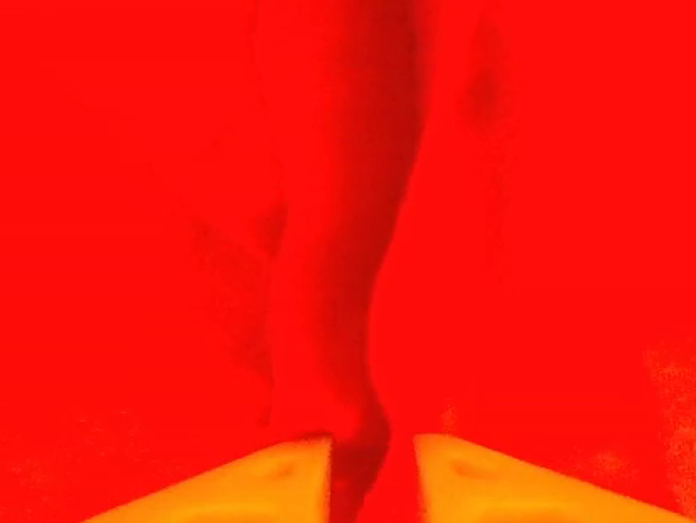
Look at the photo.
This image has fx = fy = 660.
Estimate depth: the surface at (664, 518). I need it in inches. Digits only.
2.6
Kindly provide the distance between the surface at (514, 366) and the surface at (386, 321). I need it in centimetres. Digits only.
2.2
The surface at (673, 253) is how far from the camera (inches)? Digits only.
4.0
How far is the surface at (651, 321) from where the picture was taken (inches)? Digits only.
4.1
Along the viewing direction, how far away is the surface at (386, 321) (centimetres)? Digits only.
10.4
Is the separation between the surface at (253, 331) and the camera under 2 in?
no
